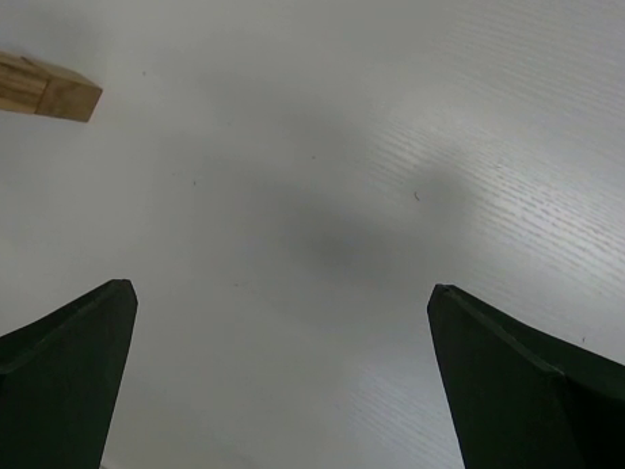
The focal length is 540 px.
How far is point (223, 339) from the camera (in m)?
0.400
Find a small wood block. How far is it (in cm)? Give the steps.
Position in the image: (71, 98)
Edges: (53, 115), (66, 70)
Size in the image = sqrt((66 - 53)**2 + (115 - 70)**2) = 47 px
Physical size ~ 3.4 cm
Distance = focal length * physical size / size in the image = 540 * 3.4 / 47 = 39.1 cm
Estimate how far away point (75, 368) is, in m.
0.109
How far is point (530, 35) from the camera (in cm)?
32.7
